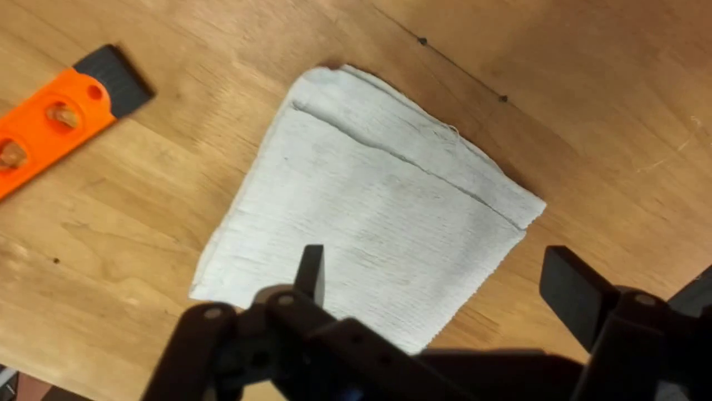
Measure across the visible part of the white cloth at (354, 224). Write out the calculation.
Physical size ~ 20.2 cm
Opposite edges: (250, 169), (476, 290)
Size in the image = sqrt((476 - 250)**2 + (290 - 169)**2) = 256 px
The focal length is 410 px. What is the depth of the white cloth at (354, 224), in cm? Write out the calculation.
Depth = focal length * physical size / size in the image = 410 * 20.2 / 256 = 32.4 cm
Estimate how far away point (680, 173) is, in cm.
29.6
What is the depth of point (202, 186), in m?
0.312
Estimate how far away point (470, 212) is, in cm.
30.5
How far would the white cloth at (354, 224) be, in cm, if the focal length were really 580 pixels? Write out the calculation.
Depth = focal length * physical size / size in the image = 580 * 20.2 / 256 = 45.8 cm
